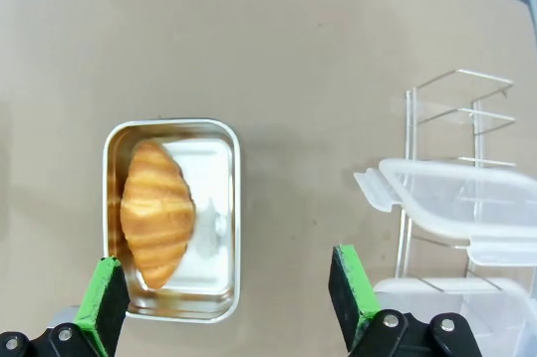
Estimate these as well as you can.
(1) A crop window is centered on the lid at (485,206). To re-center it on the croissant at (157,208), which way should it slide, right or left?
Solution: Left
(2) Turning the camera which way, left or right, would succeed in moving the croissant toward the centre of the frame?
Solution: Left
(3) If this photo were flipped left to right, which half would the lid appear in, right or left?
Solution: Left
